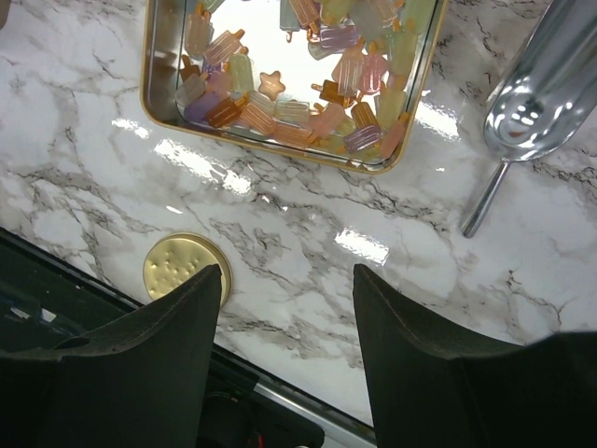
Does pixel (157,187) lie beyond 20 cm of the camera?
Yes

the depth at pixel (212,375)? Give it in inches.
Measured from the camera, pixel (212,375) is 14.4 in away.

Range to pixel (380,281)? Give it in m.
Seen from the camera, pixel (380,281) lies at a depth of 0.122 m.

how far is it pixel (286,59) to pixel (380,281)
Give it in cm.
The vector from pixel (286,59) to pixel (380,281) has a length of 21.2 cm.

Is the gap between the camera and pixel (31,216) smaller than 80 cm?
Yes

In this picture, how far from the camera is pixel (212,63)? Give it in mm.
In this image, the depth of pixel (212,63) is roughly 279 mm.

